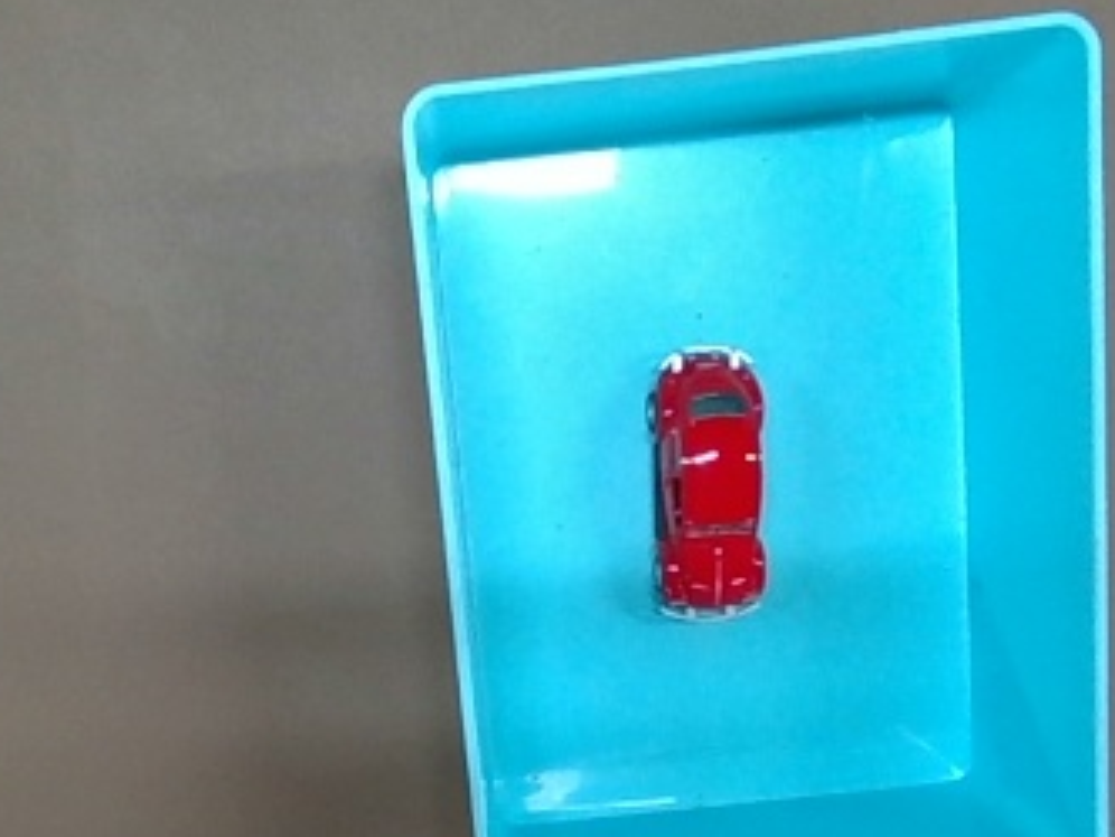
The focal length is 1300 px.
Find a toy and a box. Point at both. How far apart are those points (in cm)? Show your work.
Toy: at (706, 485), depth ~ 52.9 cm
Box: at (1036, 445), depth ~ 50.2 cm
Difference across the image ~ 12.2 cm
Depth difference = 52.9 - 50.2 = 2.7 cm
Total distance = sqrt(difference across the image**2 + depth difference**2) = sqrt(12.2**2 + 2.7**2) = 12.5 cm
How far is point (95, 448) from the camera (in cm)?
56.9
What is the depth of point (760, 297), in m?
0.55
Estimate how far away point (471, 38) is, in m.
0.54
